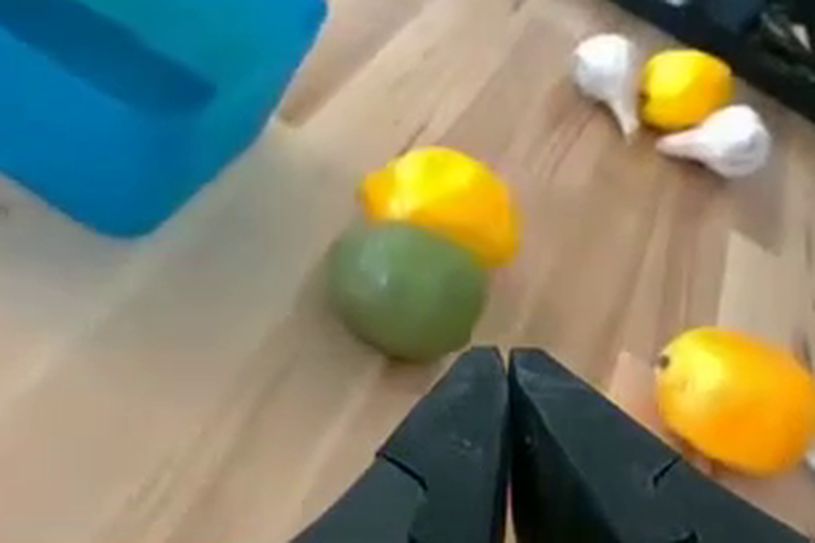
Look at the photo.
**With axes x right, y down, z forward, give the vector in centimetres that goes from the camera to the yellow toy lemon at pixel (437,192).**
(0.1, -2.0, 34.1)

